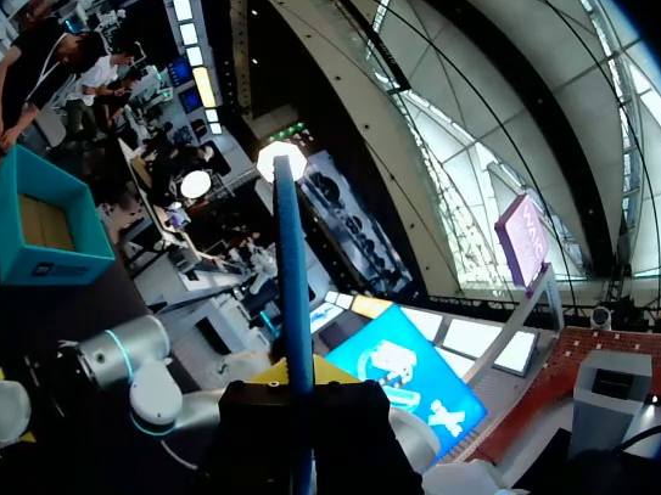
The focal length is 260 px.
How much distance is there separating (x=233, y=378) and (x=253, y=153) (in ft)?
20.23

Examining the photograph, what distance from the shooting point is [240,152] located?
6.09 meters

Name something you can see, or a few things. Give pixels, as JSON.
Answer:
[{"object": "insole", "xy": [291, 276]}]

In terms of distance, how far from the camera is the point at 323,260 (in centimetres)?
692.6

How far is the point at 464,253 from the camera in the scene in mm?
5182

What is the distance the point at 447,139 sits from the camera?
14.701ft

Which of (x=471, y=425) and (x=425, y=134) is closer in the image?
(x=471, y=425)

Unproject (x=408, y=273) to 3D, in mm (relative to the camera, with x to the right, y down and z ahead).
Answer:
(2078, 663, 6618)

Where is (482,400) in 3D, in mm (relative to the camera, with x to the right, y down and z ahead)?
(1616, 1537, 1964)

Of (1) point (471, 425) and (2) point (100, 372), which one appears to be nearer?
(2) point (100, 372)

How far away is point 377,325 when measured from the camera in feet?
5.19

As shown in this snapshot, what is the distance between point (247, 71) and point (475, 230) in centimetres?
668.9

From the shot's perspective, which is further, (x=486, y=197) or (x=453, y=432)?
(x=486, y=197)

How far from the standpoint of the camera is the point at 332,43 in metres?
4.51

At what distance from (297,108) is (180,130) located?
3.02m

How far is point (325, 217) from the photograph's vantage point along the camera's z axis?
20.562ft

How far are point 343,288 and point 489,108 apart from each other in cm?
572.0

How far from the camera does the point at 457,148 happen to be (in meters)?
4.41
